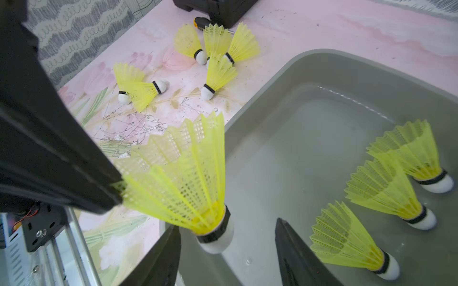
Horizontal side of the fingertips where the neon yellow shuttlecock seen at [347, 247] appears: right
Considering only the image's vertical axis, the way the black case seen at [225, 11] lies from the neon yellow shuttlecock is up.
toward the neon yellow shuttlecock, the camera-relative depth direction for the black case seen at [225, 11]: closer
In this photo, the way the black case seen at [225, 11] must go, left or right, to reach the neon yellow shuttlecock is right.
